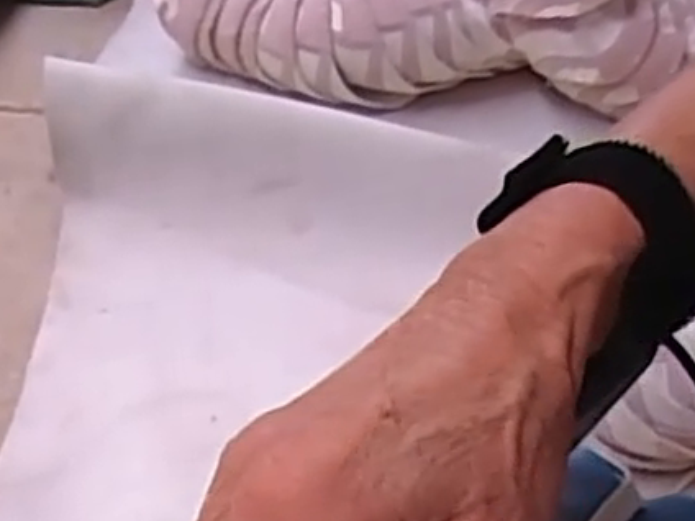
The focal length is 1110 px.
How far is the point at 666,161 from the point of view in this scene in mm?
289

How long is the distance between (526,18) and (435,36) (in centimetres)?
10.7

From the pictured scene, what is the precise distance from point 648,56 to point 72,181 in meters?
0.618

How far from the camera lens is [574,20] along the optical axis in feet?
3.935

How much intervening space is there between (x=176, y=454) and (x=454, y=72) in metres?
0.564

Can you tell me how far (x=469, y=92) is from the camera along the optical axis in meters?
1.272

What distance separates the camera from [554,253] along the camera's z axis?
0.262 meters

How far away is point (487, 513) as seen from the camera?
237 mm

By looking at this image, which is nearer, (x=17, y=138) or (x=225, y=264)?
(x=225, y=264)

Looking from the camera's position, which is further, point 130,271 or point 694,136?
point 130,271

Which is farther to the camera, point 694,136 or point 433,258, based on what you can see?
point 433,258

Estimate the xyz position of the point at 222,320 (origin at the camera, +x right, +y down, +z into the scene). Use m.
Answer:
(-0.114, 0.054, 1.020)

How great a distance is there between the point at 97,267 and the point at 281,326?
0.589ft

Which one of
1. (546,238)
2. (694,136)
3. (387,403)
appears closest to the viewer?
(387,403)

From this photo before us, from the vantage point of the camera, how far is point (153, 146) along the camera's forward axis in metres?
1.077

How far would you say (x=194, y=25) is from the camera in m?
1.253

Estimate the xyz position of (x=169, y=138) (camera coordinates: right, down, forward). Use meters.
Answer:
(-0.172, -0.119, 1.078)

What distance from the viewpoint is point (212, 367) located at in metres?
0.981

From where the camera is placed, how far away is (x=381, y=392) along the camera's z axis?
0.803 feet

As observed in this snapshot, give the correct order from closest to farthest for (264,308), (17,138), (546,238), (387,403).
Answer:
1. (387,403)
2. (546,238)
3. (264,308)
4. (17,138)

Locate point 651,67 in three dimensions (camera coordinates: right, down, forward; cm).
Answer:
(33.0, -20.9, 118.8)

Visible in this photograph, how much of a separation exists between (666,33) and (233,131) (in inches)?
19.09

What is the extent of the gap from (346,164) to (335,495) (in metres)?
0.878
